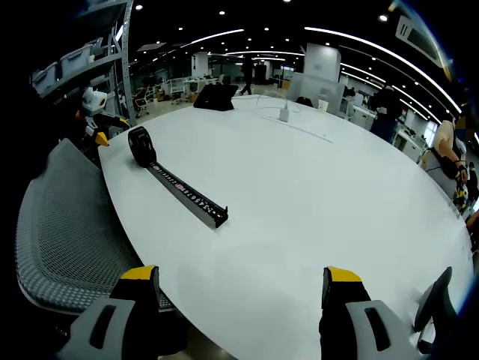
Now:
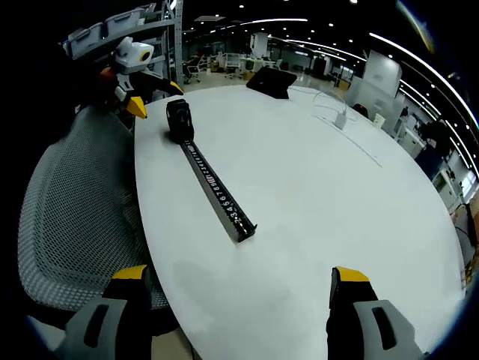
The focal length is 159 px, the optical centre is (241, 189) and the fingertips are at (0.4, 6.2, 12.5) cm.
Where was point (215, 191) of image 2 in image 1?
[185, 194]
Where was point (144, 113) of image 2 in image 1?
[108, 144]
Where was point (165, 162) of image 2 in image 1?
[135, 183]
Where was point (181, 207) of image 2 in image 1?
[159, 214]
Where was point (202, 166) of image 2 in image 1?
[170, 179]
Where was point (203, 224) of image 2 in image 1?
[182, 222]
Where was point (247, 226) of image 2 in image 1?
[219, 212]
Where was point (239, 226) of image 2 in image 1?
[213, 214]
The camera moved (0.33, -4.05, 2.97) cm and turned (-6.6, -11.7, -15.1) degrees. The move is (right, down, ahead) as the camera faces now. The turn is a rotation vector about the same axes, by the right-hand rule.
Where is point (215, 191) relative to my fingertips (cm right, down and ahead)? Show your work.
In image 1: (185, 194)
Lens distortion: small
Without the rotation = (185, 194) rotated by (6.6, 11.7, 15.1) degrees = (222, 166)
Shift in y = 166 - 191 = -25 px
Pixels from centre = 166 - 189 = -23 px
Depth = (focal length * move down - pixels from centre * move ahead) / shift = (159 * (-4.05) - (-23) * 2.97) / (-25) = (-643.95 - (-68.31)) / (-25) = -575.64 / (-25) = 23.0 cm
Right of the camera = (x - centre x) * depth / focal length = (215 - 241) * 23.0 / 159 = -3.8 cm
Down from the camera = (y - centre y) * depth / focal length = (191 - 189) * 23.0 / 159 = 0.3 cm
Offset = (right, down, depth) - fingertips = (-3.8, 0.3, 23.0) - (0.4, 6.2, 12.5) = (-4.2, -5.9, 10.5) cm
Would closing now pinch that exact spot? no
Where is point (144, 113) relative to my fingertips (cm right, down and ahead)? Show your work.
In image 1: (108, 144)
Lens distortion: too large to triangulate
Depth by eye: about 20.0 cm
Right of the camera: about -15.5 cm
Down from the camera: about -12.3 cm
Offset = (right, down, depth) - fingertips = (-15.5, -12.3, 20.0) - (0.4, 6.2, 12.5) = (-15.9, -18.5, 7.5) cm
Would closing now pinch that exact spot? no
